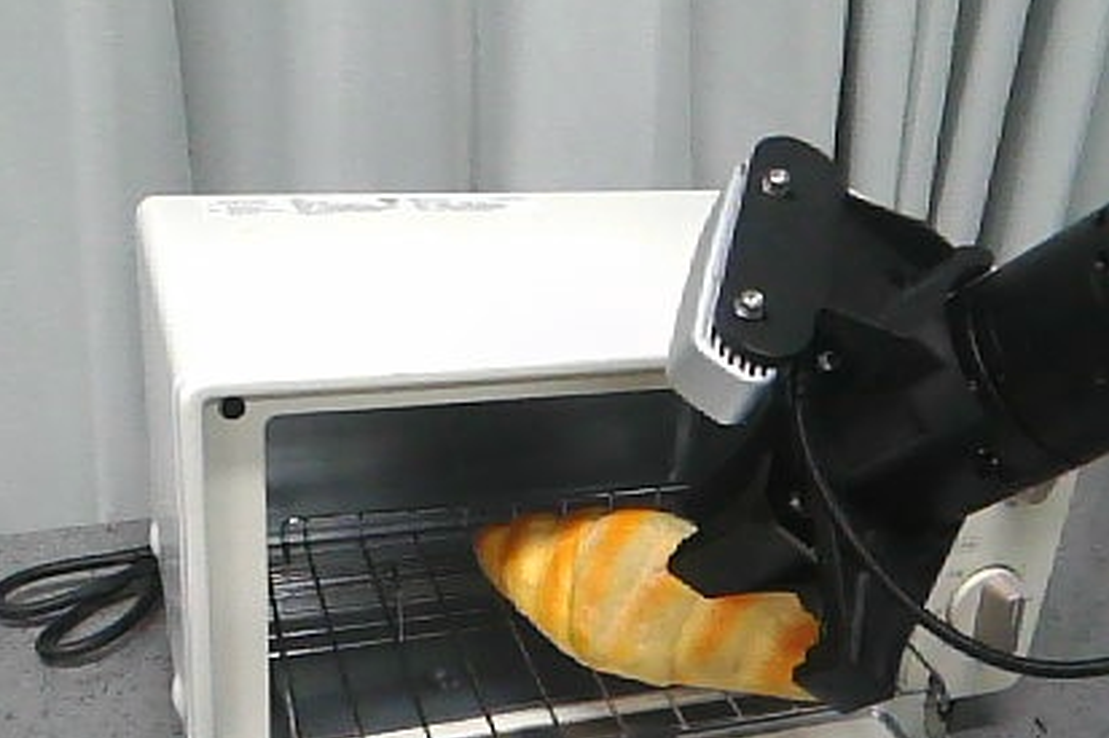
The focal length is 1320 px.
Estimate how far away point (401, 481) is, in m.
0.61
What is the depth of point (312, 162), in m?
0.69
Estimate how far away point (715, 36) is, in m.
0.77
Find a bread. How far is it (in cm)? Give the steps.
Position in the image: (586, 575)
Edge pixels: (637, 676), (655, 510)
Apparent span = √((655 − 637)² + (676 − 510)²) = 167 px
Actual span ≈ 6.3 cm
Distance from the camera = focal length × actual span / apparent span = 1320 × 6.3 / 167 = 49.8 cm
